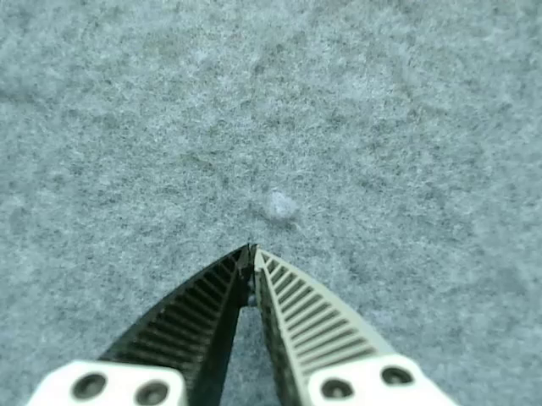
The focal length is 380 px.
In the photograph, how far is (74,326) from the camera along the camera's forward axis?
0.449 feet

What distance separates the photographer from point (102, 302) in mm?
137

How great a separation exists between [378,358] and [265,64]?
0.10 metres

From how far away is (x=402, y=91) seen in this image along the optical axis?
5.34 inches

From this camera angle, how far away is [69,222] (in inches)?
5.47

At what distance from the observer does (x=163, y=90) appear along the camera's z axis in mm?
140

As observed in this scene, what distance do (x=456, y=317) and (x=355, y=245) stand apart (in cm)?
4.2

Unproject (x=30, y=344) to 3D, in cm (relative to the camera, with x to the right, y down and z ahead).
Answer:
(-8.7, 5.1, 13.8)

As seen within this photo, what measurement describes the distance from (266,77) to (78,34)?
0.07 metres

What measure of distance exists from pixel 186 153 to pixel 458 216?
0.10m

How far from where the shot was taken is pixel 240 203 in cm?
13.6

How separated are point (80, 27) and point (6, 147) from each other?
0.05 meters

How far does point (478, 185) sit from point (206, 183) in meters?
0.10

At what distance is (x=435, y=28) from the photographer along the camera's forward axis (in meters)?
0.14

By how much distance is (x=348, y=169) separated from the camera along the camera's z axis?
5.32 inches

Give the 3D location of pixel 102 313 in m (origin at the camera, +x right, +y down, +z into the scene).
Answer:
(-0.060, 0.040, 0.137)

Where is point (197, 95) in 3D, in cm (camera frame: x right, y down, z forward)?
(-2.7, -3.9, 13.9)

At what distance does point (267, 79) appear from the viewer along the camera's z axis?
0.14 m
